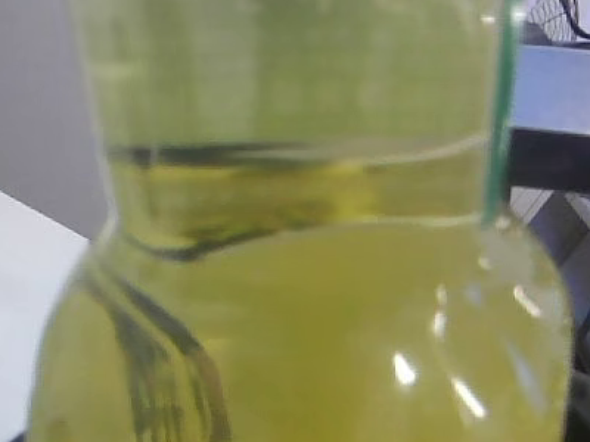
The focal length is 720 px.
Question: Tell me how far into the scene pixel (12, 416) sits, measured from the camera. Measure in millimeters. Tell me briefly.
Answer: Pixel (12, 416) sits 515mm from the camera.

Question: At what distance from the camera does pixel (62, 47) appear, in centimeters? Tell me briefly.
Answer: The depth of pixel (62, 47) is 109.8cm.

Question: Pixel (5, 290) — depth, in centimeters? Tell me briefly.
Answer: Measured from the camera, pixel (5, 290) is 62.8cm away.

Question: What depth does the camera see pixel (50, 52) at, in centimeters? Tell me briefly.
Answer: The distance between the lens and pixel (50, 52) is 110.1cm.

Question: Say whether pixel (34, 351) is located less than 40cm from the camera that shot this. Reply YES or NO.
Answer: NO

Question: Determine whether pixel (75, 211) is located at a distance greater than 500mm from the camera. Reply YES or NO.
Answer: YES

